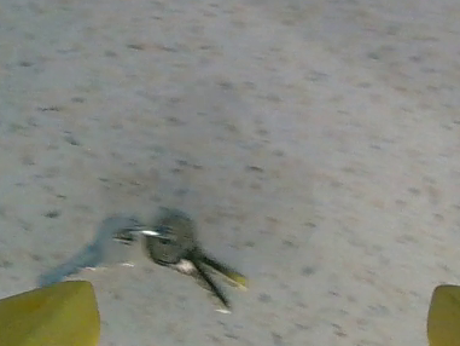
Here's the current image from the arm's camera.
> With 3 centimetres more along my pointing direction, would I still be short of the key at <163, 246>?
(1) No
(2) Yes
(2)
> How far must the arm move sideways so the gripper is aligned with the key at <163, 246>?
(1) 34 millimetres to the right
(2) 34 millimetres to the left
(2)
